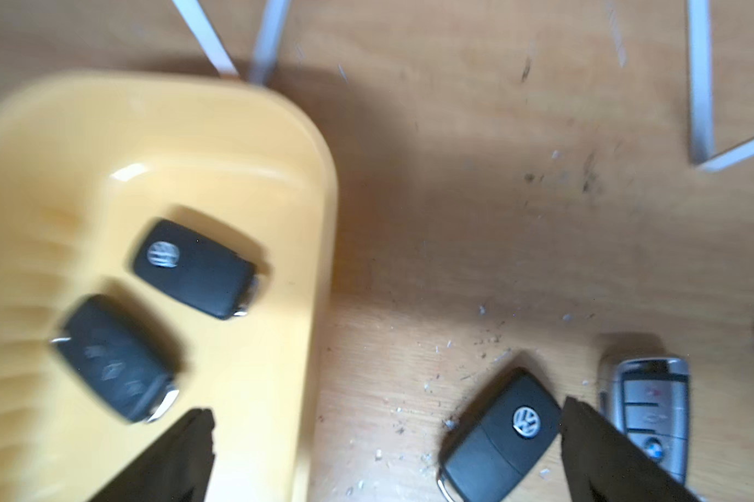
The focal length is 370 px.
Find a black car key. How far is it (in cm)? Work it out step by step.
Location: (494, 450)
Opposite edges: (447, 500), (547, 392)
Size in pixels = sqrt((547 - 447)^2 + (500 - 392)^2) = 147 px
True size: about 7.2 cm
Depth = focal length * true size / size in pixels = 370 * 7.2 / 147 = 18.1 cm
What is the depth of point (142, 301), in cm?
21.1
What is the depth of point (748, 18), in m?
0.252
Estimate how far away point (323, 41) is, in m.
0.249
